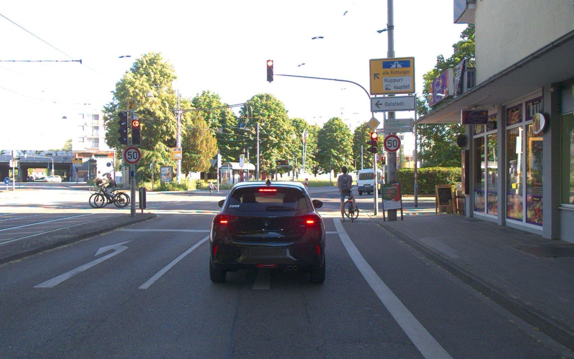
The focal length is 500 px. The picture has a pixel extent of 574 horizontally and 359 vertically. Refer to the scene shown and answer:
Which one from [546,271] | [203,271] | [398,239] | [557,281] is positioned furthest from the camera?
[398,239]

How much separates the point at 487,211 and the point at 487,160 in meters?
1.49

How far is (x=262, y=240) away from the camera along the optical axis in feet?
22.7

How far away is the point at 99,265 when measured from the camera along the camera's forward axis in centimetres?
856

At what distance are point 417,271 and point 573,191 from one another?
4669mm

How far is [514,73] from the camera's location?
970 centimetres

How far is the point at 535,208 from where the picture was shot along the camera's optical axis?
11.9 m

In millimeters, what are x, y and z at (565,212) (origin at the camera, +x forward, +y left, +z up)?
(10535, -5815, -663)

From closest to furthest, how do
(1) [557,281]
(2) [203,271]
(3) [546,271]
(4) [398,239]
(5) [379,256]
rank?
(1) [557,281], (3) [546,271], (2) [203,271], (5) [379,256], (4) [398,239]

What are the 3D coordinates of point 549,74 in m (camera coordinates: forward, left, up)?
(9.77, -5.09, 1.95)

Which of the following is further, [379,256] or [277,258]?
[379,256]

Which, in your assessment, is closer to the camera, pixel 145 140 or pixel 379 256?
pixel 379 256

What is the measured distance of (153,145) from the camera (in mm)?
61770

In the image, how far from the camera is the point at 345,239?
12.6 m

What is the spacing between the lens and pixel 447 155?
38.6 meters

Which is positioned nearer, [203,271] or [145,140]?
[203,271]

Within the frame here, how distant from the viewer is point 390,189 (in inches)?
1512

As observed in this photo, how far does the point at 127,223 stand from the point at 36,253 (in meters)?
5.48

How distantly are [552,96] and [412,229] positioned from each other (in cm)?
478

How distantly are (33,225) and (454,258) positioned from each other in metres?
13.3

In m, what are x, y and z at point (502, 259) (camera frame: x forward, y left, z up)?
(8.45, -3.61, -1.28)

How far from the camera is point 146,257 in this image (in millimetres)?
9534

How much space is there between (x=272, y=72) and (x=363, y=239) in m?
10.2
